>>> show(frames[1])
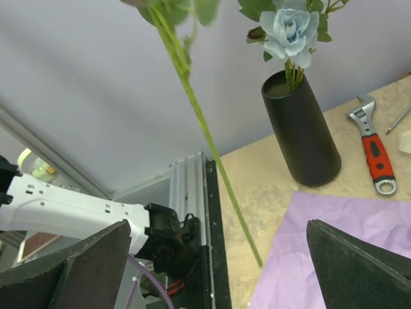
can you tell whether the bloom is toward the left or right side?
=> right
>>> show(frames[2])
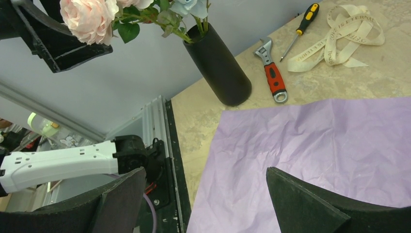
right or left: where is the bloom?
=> left
